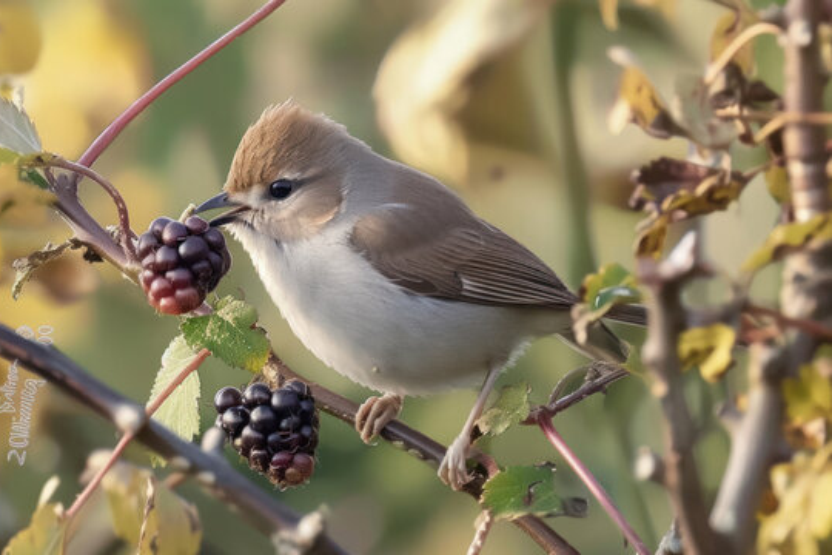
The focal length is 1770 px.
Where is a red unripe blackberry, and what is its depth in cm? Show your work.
Position in the image: (181, 262)
Edges: (162, 312), (197, 218)
Apparent size = sqrt((197 - 162)^2 + (312 - 218)^2) = 100 px
Real size: about 2.0 cm
Distance from the camera = focal length * real size / apparent size = 1770 * 2.0 / 100 = 35.4 cm
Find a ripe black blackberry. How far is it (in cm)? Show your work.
Position in the image: (271, 429)
Edges: (224, 387), (312, 469)
Apparent size = sqrt((312 - 224)^2 + (469 - 387)^2) = 120 px
Real size: about 2.5 cm
Distance from the camera = focal length * real size / apparent size = 1770 * 2.5 / 120 = 36.9 cm
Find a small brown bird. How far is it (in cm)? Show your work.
Position in the image: (390, 270)
Edges: (236, 153), (621, 359)
Apparent size = sqrt((621 - 236)^2 + (359 - 153)^2) = 437 px
Real size: about 11.8 cm
Distance from the camera = focal length * real size / apparent size = 1770 * 11.8 / 437 = 47.8 cm
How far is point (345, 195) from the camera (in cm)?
50.7
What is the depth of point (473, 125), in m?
0.56
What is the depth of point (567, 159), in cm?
54.7
